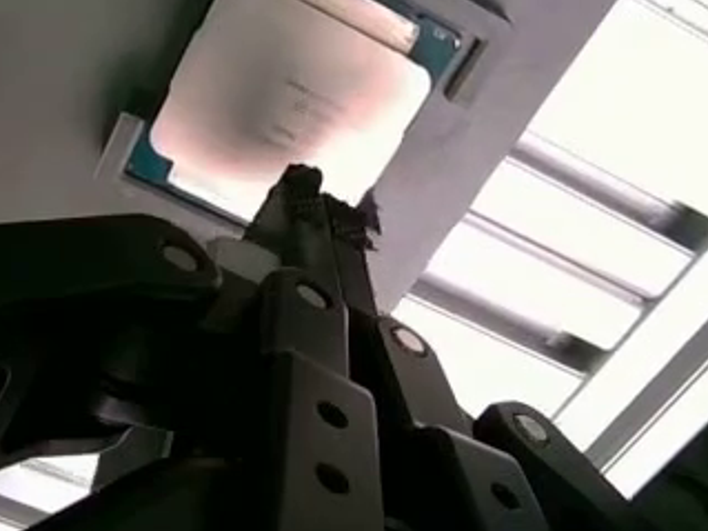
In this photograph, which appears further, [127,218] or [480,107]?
[480,107]

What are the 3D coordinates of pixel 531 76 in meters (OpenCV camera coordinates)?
(0.035, -0.037, 0.181)

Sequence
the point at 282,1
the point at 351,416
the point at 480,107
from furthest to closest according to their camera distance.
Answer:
the point at 480,107
the point at 282,1
the point at 351,416

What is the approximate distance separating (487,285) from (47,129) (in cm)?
10.7

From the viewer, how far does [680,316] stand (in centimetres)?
22.3

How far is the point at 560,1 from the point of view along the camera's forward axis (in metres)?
0.174

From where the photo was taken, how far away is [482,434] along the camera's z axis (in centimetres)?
12.1

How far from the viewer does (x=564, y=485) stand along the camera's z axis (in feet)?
0.366

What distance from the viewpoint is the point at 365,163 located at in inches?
6.73

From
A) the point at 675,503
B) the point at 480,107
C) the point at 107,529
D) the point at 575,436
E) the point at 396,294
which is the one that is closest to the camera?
the point at 107,529

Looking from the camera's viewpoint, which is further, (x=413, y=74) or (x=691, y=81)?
(x=691, y=81)

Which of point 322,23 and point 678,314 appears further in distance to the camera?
point 678,314

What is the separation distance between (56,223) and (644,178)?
141 millimetres

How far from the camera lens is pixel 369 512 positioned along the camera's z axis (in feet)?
0.268

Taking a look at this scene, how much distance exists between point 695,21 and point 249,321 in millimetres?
121

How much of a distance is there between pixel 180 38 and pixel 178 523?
117 mm

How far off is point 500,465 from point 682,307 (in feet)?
0.446

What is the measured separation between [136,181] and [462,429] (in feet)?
0.293

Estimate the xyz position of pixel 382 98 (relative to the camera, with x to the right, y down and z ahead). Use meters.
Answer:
(0.005, -0.030, 0.165)

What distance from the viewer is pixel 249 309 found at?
0.384 feet

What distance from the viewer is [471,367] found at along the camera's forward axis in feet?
0.744

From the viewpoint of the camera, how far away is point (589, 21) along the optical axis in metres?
0.177

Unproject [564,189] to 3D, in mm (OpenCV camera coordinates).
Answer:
(46, -17, 203)
